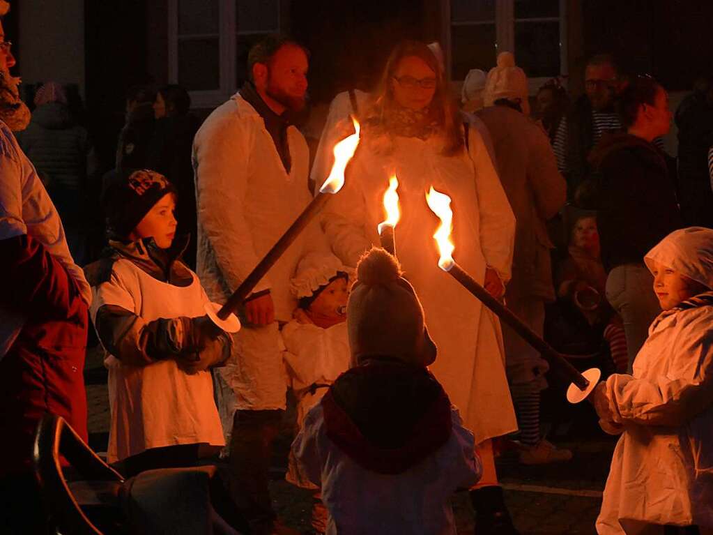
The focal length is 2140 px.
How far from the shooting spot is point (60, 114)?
1890 centimetres

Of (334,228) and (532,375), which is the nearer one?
(334,228)

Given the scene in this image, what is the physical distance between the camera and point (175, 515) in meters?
5.20

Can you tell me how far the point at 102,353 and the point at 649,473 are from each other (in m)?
11.0

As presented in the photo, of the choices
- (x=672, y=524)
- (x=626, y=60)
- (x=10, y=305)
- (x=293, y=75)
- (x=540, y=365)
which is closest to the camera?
(x=10, y=305)

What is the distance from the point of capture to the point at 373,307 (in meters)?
6.74

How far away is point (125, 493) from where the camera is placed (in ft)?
17.4

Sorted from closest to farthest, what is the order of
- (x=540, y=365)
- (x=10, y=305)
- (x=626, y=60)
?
(x=10, y=305)
(x=540, y=365)
(x=626, y=60)

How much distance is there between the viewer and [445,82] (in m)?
10.1

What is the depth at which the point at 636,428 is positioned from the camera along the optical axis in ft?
27.0

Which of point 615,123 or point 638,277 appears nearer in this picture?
point 638,277

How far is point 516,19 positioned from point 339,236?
46.7ft

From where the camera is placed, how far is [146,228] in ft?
29.8

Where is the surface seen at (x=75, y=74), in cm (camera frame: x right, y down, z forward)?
(-330, -226, 2508)

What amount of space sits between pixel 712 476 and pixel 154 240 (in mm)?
2648

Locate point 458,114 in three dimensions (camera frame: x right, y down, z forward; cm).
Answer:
(49, -72, 1015)

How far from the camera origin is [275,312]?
33.5 feet

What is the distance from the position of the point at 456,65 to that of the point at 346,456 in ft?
58.0

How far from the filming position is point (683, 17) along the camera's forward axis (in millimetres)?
22374

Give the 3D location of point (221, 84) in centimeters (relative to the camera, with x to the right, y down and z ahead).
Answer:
(-162, -220, 2566)

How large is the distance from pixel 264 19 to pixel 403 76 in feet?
52.2

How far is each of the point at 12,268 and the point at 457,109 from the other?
4001 mm
